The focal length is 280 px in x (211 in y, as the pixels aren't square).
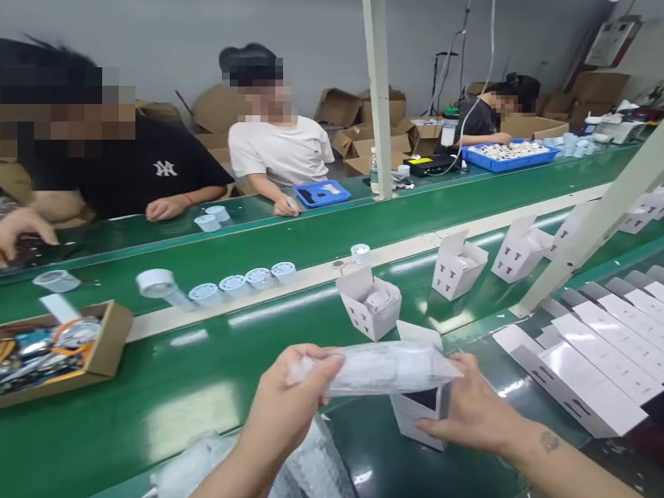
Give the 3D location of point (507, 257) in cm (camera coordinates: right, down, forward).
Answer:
(43.8, 3.2, 61.5)

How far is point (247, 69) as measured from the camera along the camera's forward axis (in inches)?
39.45

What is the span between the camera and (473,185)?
1298 mm

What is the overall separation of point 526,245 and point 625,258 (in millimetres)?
435

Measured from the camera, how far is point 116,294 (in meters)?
0.898

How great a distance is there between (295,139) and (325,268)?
2.574 feet

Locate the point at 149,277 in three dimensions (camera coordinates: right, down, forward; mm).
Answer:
(-357, 76, 683)

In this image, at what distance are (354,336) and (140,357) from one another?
1.559ft

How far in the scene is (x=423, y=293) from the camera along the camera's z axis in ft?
2.622

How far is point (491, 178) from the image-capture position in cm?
123.8

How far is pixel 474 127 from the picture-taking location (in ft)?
4.338

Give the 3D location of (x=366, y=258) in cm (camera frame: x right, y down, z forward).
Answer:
(9.9, 3.7, 78.2)

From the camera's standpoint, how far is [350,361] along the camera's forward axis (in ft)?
1.064

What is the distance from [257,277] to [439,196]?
111.6cm

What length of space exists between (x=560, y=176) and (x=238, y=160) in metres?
1.593

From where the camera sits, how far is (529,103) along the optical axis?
48.76 inches

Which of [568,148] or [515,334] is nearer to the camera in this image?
[515,334]

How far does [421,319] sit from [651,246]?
0.818m

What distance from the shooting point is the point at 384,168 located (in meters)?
0.963
